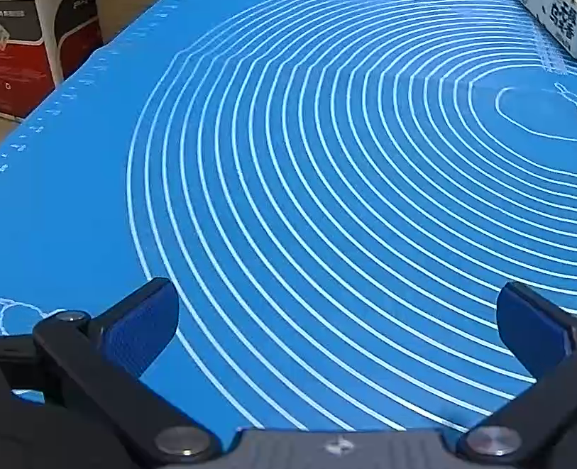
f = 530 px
- From where this photo was taken, how far away is point (166, 367)? Answer in cm. Format: JSON
- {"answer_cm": 19.6}
- Can you tell how far point (204, 25) is from the camera? Answer in cm. Format: JSON
- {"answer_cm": 40.6}
- Check if point (144, 111) is closer to camera than point (240, 399). Format: JSON
- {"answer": false}
- How far into the scene is point (537, 333), counting from the camera? Answer in cm. Format: JSON
- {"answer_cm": 11.4}
- Between point (537, 333) and point (204, 25), what's the distance? Answer in cm. Format: JSON
- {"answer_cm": 37.3}
- Based on this photo, what's the distance between point (240, 399) and point (331, 55)? Answer in cm. Format: JSON
- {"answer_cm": 26.4}
- Identify the one closer to the camera: point (189, 156) or point (331, 55). Format: JSON
- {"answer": "point (189, 156)"}
